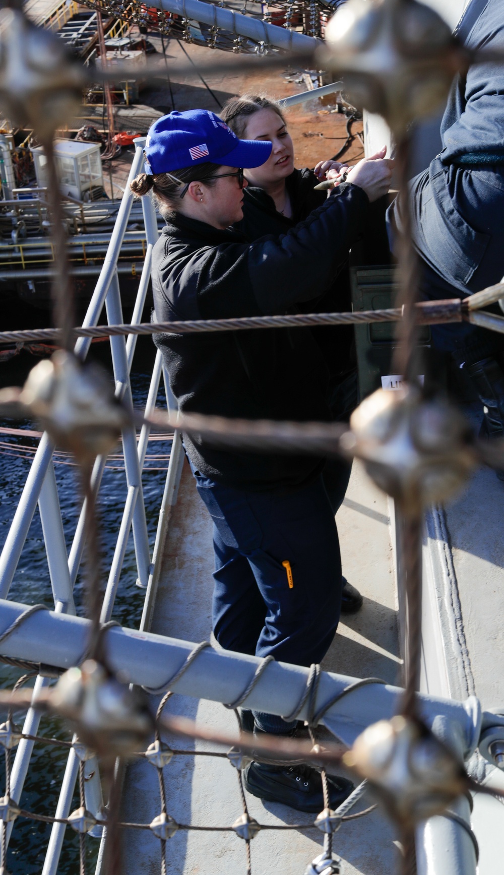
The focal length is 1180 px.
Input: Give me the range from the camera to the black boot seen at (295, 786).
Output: 2.68 meters
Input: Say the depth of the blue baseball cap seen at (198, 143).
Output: 2.50 meters
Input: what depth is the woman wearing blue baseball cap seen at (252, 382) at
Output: 2.51 meters
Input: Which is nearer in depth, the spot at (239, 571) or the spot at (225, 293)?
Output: the spot at (225, 293)
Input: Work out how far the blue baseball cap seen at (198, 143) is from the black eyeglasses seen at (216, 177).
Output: 0.08 meters
